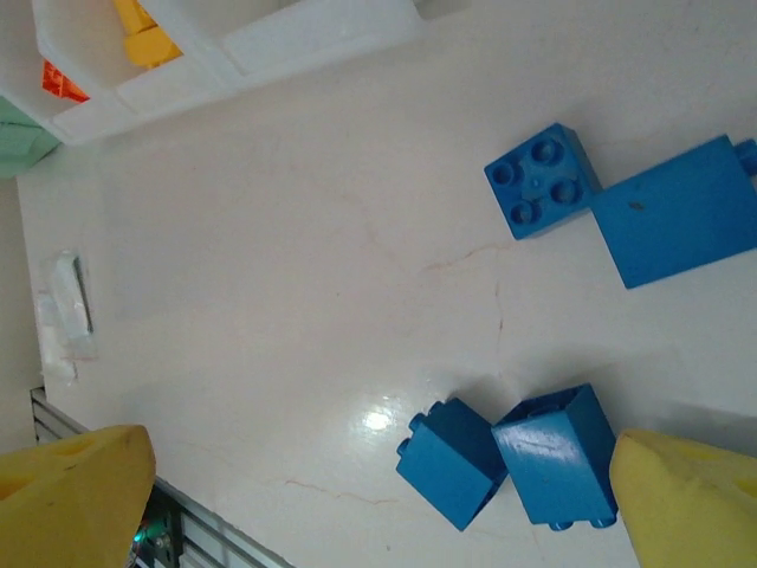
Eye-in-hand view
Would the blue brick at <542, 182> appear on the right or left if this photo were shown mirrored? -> left
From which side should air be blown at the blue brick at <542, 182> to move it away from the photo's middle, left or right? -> left
